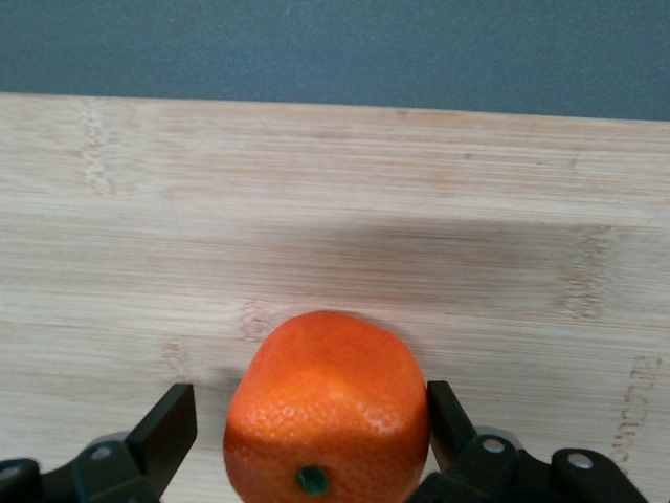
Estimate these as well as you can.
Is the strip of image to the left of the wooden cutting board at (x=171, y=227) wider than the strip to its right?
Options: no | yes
no
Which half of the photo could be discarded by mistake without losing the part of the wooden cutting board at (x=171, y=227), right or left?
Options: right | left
right
